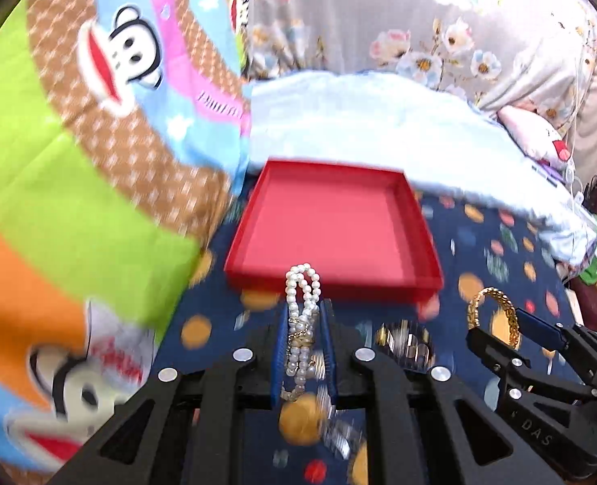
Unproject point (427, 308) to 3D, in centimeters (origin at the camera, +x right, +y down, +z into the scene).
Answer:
(15.9, 8.1, 27.0)

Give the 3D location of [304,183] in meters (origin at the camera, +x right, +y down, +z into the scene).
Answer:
(0.011, -0.106, 0.434)

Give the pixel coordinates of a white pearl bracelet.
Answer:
(303, 299)

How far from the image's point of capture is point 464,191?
407 millimetres

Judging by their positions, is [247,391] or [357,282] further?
[357,282]

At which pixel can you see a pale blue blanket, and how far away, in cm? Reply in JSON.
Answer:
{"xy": [384, 121], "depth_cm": 60.1}

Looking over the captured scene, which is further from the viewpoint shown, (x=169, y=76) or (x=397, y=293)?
(x=169, y=76)

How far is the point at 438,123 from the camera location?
2.218 feet

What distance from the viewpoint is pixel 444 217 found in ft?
1.28

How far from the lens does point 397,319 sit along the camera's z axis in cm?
26.2

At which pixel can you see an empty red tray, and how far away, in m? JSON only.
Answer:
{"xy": [336, 291], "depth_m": 0.260}

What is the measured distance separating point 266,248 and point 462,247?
1.021 ft

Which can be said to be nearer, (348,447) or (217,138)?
(348,447)

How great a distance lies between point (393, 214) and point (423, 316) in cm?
18.5

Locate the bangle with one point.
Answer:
[505, 315]

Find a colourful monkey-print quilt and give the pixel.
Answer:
(80, 162)

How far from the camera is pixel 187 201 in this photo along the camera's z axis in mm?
323

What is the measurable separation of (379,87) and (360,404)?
111.0 cm

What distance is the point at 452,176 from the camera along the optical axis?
430mm

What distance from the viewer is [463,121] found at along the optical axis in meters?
0.76

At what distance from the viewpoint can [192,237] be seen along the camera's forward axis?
308mm

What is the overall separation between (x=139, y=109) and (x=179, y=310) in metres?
0.30
